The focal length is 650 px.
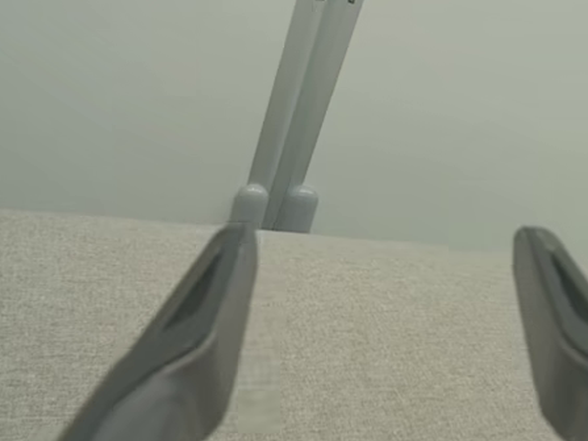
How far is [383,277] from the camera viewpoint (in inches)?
16.78

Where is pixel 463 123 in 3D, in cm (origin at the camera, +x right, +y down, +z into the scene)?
(21.7, -12.5, 80.1)

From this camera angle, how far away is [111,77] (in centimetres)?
65.4

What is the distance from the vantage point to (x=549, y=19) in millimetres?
748

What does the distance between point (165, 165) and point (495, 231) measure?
481mm

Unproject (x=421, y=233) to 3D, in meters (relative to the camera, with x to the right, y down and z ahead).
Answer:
(0.178, 0.017, 0.881)

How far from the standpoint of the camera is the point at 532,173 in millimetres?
874

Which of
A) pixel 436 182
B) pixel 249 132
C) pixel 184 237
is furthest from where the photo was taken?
pixel 436 182

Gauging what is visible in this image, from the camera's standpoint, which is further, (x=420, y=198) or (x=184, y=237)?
(x=420, y=198)

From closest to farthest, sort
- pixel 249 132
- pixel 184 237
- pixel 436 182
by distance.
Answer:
1. pixel 184 237
2. pixel 249 132
3. pixel 436 182

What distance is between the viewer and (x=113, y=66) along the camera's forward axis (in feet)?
2.128

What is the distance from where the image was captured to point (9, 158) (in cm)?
67.1

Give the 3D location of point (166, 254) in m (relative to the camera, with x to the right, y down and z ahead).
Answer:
(-0.073, 0.020, 0.386)

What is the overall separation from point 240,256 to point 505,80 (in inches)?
29.86

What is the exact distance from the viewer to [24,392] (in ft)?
0.876

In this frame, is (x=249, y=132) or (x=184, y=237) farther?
(x=249, y=132)

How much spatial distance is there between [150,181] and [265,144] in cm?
13.2

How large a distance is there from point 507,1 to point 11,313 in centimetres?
63.7

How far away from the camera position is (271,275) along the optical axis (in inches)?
15.51

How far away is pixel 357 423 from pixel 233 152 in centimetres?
48.0

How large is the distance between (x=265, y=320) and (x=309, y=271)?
2.76 inches

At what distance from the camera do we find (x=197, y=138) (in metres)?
0.712
